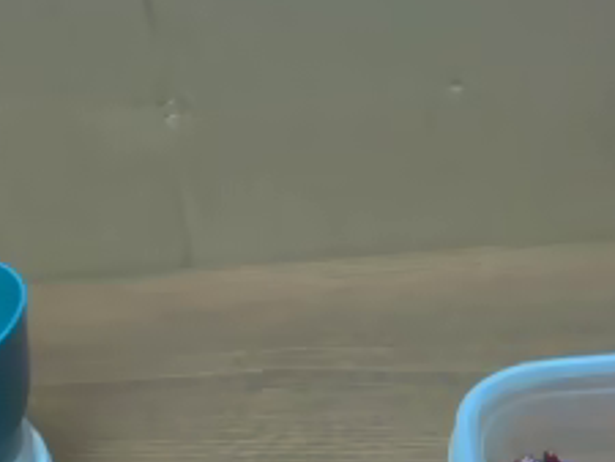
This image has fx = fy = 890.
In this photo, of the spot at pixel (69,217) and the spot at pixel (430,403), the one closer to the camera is the spot at pixel (430,403).
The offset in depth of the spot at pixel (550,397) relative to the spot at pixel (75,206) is -30.8 cm.
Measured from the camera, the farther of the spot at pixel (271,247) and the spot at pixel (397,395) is the spot at pixel (271,247).
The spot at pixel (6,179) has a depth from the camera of 64.0 cm.
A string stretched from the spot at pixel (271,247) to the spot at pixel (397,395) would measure 20.3 cm.
